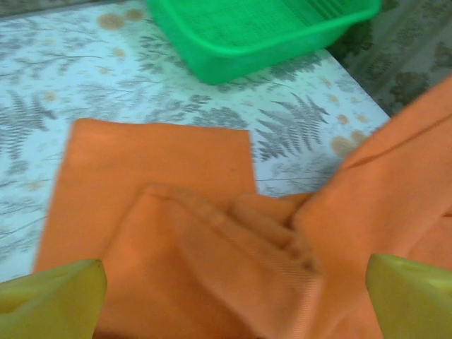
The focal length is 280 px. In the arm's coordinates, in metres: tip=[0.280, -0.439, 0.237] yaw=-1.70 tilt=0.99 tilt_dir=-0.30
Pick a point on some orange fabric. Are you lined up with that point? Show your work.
Orange fabric: at (124, 206)
Where the gripper would land, going straight down: (181, 304)
Error right in the image ≈ -0.069 m
Error up in the image ≈ 0.099 m
Image right, in the arm's axes = (cos(yaw), sin(yaw)) = (cos(-1.70), sin(-1.70)) = (-0.129, -0.992)
Image up, in the arm's axes = (-sin(yaw), cos(yaw)) = (0.992, -0.129)
Move = error right · image right + error up · image up = -0.069 · (-0.129, -0.992) + 0.099 · (0.992, -0.129) = (0.107, 0.056) m
New position = tip + move = (0.280, -0.439) + (0.107, 0.056) = (0.387, -0.383) m
Distance to move = √(0.107² + 0.056²) = 0.121 m
Lined up (within 0.02 m)? 0.121 ≥ 0.02, so no
